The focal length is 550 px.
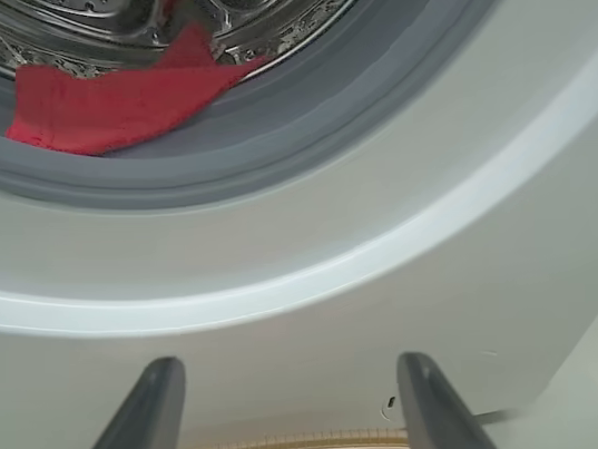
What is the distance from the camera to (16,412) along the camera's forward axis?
32.3cm

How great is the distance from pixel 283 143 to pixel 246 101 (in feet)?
0.088

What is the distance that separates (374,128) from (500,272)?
141mm

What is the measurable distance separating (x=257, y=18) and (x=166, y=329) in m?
0.348

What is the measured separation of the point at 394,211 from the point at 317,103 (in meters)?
0.073

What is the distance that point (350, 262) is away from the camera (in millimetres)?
304

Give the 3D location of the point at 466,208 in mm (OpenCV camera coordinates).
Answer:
(88, -7, 292)

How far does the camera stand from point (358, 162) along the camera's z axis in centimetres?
27.2

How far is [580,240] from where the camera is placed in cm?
33.2

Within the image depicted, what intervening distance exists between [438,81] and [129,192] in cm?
14.7

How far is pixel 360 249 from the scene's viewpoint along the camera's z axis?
0.299m

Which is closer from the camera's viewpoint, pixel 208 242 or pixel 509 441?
pixel 208 242

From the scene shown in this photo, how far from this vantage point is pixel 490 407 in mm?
475

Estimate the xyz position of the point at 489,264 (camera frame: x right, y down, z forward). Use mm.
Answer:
(116, 25, 333)

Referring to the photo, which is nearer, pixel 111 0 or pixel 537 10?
pixel 537 10

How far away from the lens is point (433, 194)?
283 millimetres

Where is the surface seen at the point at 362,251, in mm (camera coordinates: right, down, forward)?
(35, 15, 300)

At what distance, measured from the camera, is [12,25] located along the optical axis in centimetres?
49.8

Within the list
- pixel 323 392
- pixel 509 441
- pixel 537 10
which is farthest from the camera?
pixel 509 441

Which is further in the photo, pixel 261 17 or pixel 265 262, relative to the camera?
pixel 261 17

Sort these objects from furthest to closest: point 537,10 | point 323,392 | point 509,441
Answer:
point 509,441 > point 323,392 > point 537,10

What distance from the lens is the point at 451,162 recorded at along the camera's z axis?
10.77 inches

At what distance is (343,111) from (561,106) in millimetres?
98
